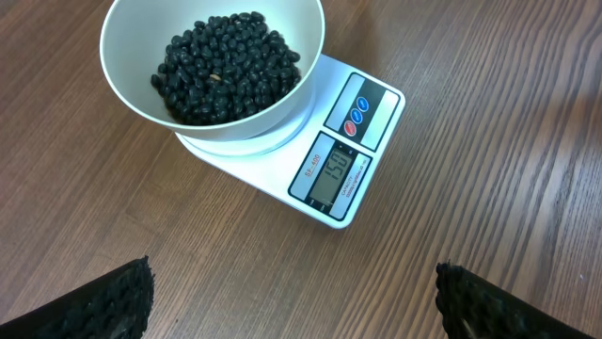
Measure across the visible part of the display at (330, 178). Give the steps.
True span ≈ 5.0 cm
Edges: (319, 201), (343, 153)
Apparent span = √((343 − 319)² + (201 − 153)²) = 54 px
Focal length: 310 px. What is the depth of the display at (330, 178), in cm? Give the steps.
Distance = focal length × true span ÷ apparent span = 310 × 5.0 ÷ 54 = 28.7 cm
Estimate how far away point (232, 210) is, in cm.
28.9
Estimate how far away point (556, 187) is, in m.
0.293
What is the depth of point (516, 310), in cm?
6.6
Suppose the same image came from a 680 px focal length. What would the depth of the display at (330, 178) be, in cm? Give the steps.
Distance = focal length × true span ÷ apparent span = 680 × 5.0 ÷ 54 = 63.0 cm
